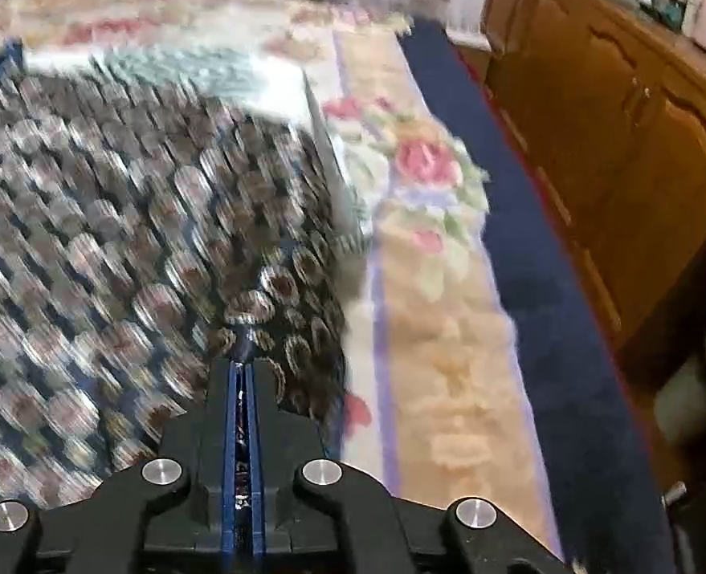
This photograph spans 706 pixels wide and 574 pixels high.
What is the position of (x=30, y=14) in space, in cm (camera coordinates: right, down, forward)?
(-86.8, -77.2, 102.4)

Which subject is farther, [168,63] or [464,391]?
[464,391]

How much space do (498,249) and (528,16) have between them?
1.377m

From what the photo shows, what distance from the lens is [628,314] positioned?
1.187 m

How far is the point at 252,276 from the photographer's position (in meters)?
0.187

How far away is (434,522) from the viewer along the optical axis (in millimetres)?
76

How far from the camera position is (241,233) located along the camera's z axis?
20.3 cm

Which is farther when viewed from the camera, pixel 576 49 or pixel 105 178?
pixel 576 49

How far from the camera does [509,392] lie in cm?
51.9

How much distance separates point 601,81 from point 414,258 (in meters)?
1.040

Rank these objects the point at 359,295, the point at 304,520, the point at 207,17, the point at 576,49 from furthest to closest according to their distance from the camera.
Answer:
the point at 576,49
the point at 207,17
the point at 359,295
the point at 304,520

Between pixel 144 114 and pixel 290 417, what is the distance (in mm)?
217

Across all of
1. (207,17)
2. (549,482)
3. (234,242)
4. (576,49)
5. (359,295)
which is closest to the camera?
(234,242)

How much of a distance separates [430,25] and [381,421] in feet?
4.047

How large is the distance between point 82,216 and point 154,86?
12.3 cm

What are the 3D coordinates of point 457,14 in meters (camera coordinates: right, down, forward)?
(0.523, -1.178, 1.958)

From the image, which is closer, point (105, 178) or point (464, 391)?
point (105, 178)

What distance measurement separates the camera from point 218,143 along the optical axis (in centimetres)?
24.0

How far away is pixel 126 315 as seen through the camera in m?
0.162

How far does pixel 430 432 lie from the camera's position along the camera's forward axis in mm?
472

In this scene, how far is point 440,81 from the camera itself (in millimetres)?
1018

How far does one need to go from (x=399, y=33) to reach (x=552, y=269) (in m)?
0.838

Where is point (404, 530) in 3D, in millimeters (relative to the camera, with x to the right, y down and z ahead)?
(9, 37, 69)
